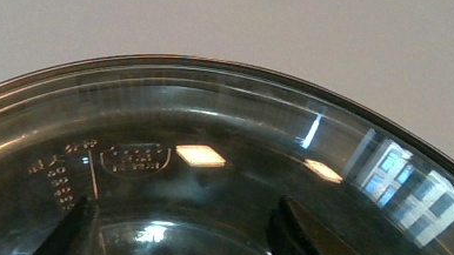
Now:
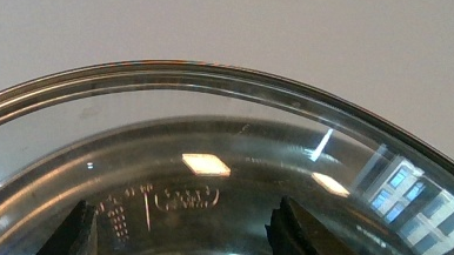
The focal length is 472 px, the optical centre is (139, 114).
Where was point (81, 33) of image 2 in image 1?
[38, 7]
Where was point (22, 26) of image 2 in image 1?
out of view
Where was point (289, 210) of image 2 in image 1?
on the gripper
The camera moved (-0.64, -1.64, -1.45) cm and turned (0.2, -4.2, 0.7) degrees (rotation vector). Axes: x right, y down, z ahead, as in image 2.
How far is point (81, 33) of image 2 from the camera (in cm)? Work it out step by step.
In image 1: (38, 7)
Lens distortion: small
Corrected for the turn = (38, 7) rotated by (-0.2, 4.2, -0.7) degrees = (72, 11)
Parallax in y = 11 - 33 = -22 px
Pixels from centre = 11 - 114 = -103 px
Depth = (focal length × move down - pixels from centre × move ahead) / parallax = (472 × (-1.64) - (-103) × (-1.45)) / (-22) = (-774.08 - 149.35) / (-22) = -923.43 / (-22) = 42.0 cm
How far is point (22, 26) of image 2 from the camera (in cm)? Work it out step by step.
In image 1: out of view, so can't triangulate
Depth by eye ≈ 43.8 cm
